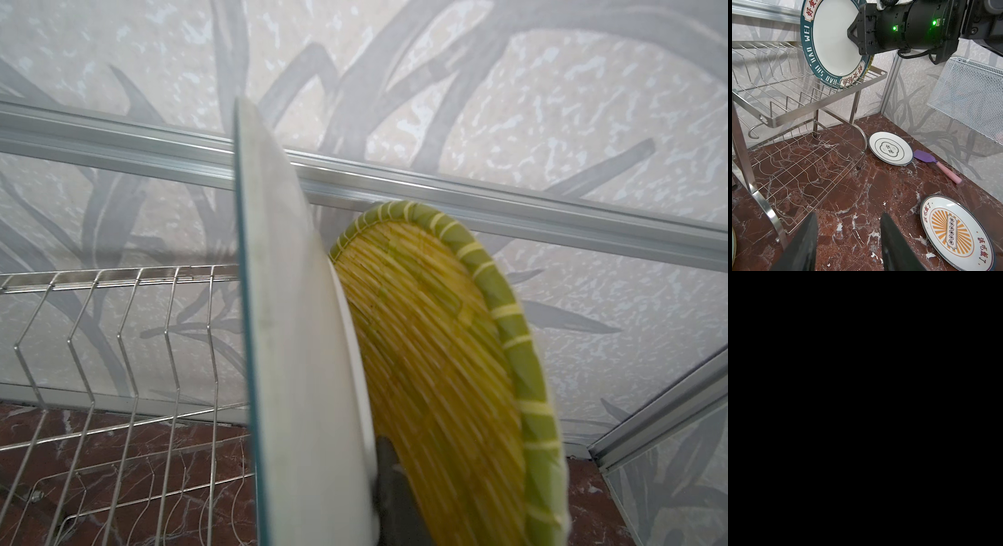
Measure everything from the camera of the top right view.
Where do I need to move, side to side and up and down, to be pointing at the dark-green-rimmed plate at 832,40, in inches? A rough figure will do. -> Left by 1 inch and up by 4 inches.
distance from camera to the dark-green-rimmed plate at 832,40, in inches? A rough figure will do. -> 12 inches.
